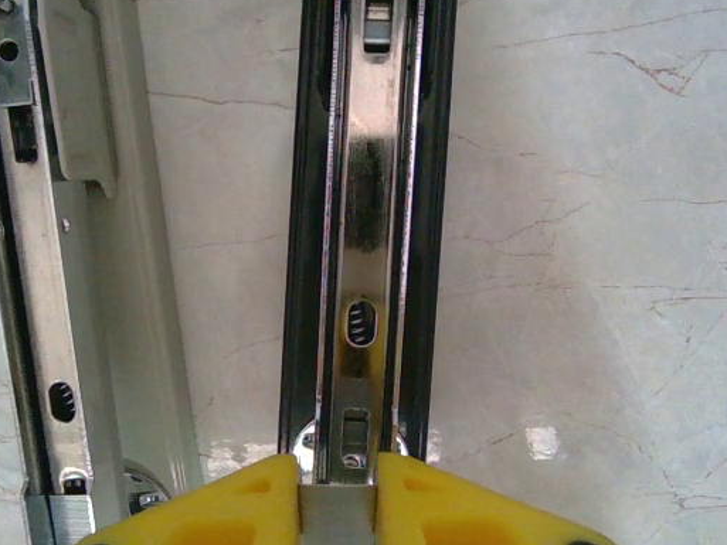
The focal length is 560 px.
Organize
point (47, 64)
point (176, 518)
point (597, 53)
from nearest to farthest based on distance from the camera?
point (176, 518) < point (47, 64) < point (597, 53)

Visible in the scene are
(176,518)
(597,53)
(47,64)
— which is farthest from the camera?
(597,53)

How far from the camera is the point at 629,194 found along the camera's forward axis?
0.130 m

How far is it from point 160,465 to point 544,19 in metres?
0.140

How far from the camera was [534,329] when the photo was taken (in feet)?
0.445

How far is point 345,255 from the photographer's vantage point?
10.1cm

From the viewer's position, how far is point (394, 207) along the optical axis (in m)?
0.102

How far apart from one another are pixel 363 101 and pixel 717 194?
85 millimetres

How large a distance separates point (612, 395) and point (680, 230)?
42 millimetres

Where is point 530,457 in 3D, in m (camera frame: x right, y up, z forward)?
(0.042, -0.046, 0.141)

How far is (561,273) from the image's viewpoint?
5.24 inches

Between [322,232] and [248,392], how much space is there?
0.187 ft

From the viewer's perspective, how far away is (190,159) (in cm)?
13.1

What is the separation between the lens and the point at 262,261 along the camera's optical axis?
134 mm

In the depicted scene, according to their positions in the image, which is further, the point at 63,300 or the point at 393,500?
the point at 63,300

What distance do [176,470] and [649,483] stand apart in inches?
4.71

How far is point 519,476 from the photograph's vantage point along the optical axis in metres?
0.142

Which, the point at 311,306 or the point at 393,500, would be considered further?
the point at 311,306

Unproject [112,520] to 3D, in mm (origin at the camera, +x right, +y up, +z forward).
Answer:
(-55, -55, 118)

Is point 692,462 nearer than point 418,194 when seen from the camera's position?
No

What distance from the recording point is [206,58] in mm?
127

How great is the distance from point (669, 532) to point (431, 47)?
0.430ft

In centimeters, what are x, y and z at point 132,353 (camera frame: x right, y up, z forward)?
(-5.8, -2.0, 13.6)
